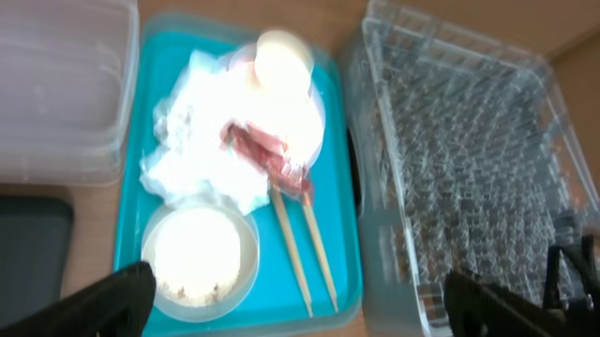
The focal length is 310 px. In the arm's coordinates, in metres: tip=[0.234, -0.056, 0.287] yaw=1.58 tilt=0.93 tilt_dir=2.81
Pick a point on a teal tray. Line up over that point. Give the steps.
Teal tray: pixel (269, 314)
Going straight down, the gripper lands at: (193, 291)
Offset right in the picture ≈ 0.093 m
Offset up in the picture ≈ -0.024 m
Picture right, in the arm's axes = (cos(yaw), sin(yaw)) = (cos(1.58), sin(1.58)) = (-0.009, 1.000)
Picture up, in the arm's axes = (-sin(yaw), cos(yaw)) = (-1.000, -0.009)
Move = offset right × picture right + offset up × picture up = 0.093 × (-0.009, 1.000) + (-0.024) × (-1.000, -0.009) = (0.023, 0.093) m
Goal = tip + move = (0.234, -0.056) + (0.023, 0.093) = (0.257, 0.037) m
Distance to move = √(0.023² + 0.093²) = 0.096 m
Lined up before moving (within 0.02 m)? 0.096 ≥ 0.02, so no
